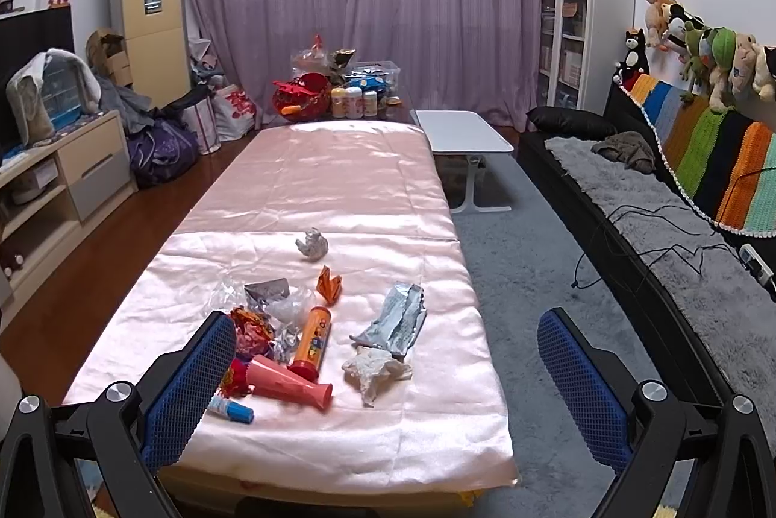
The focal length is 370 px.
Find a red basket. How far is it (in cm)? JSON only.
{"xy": [309, 91], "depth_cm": 132.5}
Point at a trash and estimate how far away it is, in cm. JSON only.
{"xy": [373, 368], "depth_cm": 36.5}
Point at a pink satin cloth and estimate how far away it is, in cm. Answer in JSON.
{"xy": [359, 181], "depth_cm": 83.0}
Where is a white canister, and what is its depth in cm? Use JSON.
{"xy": [353, 96], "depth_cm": 126.3}
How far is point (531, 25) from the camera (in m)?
2.231
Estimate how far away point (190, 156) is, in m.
2.008
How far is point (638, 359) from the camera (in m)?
0.772
